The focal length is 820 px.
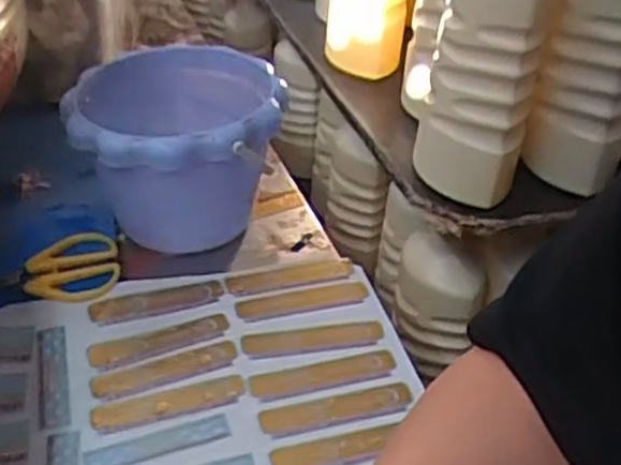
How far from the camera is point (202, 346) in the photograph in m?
0.528

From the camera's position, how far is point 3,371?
19.80 inches

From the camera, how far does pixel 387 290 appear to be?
2.794 ft

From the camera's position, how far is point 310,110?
109.6 cm

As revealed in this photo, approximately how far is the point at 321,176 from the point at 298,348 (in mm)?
550

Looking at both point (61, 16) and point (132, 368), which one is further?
point (61, 16)

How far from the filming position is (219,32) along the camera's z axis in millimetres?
1367

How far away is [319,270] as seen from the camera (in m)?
0.591

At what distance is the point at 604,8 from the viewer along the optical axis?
557mm

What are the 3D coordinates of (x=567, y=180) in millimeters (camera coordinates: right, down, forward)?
(195, -39, 623)

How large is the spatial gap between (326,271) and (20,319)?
213 millimetres

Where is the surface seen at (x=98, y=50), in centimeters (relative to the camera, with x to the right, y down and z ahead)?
(-19.9, -17.0, 75.9)

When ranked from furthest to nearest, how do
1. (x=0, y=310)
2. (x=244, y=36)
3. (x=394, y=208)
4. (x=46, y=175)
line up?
(x=244, y=36) > (x=394, y=208) > (x=46, y=175) > (x=0, y=310)

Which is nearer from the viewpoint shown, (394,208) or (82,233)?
(82,233)

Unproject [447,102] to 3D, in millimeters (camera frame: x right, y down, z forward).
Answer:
(98, -94, 587)

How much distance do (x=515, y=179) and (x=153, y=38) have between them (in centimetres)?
50.9

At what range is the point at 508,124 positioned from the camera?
578 millimetres

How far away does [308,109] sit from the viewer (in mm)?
1090

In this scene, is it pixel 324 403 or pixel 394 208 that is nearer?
pixel 324 403

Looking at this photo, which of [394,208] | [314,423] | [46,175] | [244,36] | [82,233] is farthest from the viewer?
[244,36]

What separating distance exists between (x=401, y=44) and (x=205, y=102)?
31.3 centimetres

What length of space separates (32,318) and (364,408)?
0.229m

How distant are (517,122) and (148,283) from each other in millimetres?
284
